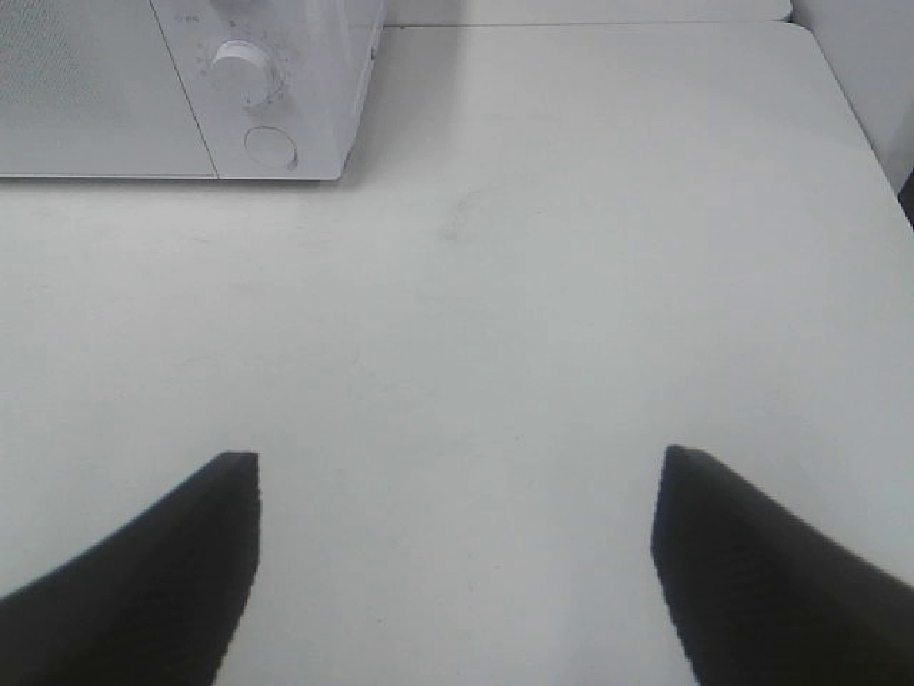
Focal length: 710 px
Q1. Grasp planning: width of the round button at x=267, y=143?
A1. 34 millimeters

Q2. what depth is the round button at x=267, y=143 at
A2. 490 millimeters

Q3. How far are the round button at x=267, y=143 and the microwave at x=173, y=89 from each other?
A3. 66 millimeters

